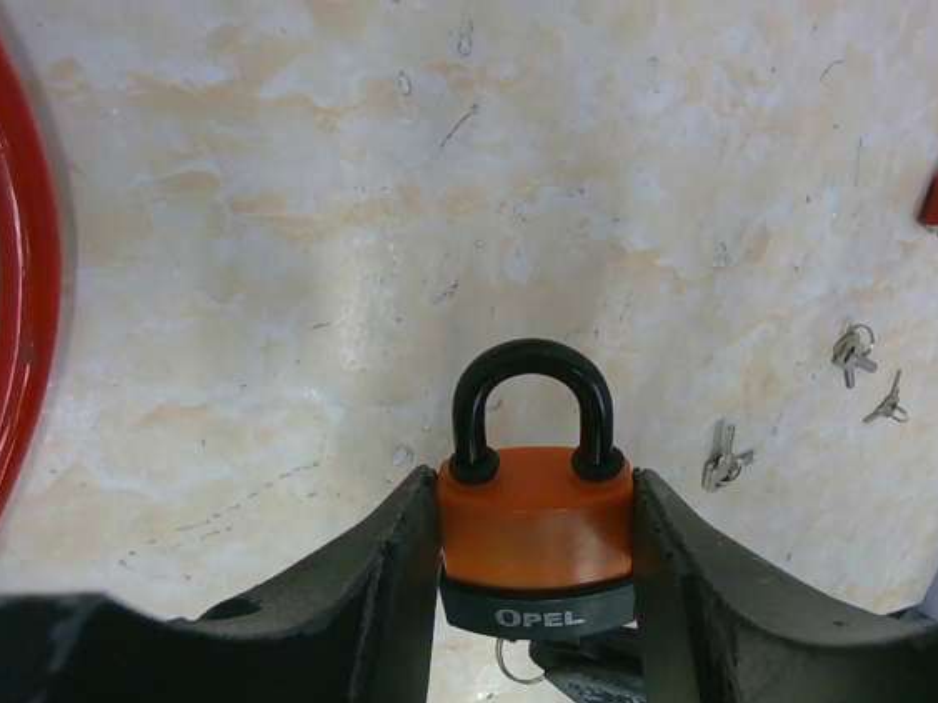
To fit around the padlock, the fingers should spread 1.6 inches.
